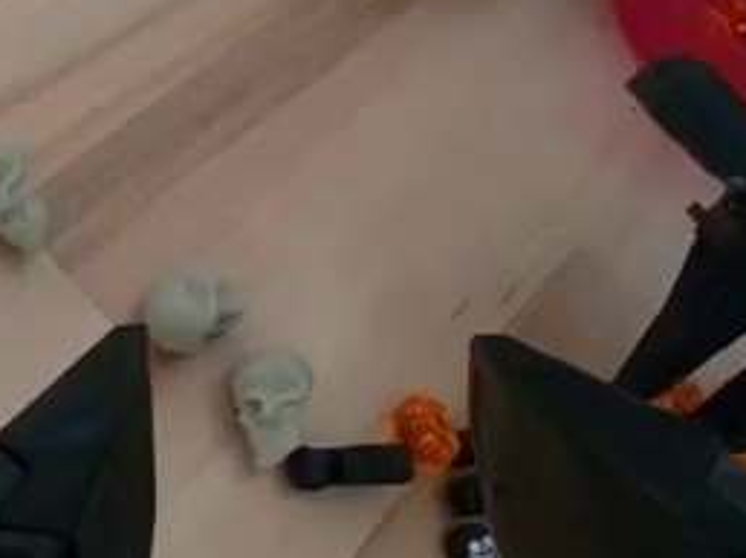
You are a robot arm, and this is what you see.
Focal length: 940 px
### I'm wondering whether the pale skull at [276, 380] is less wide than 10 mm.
No

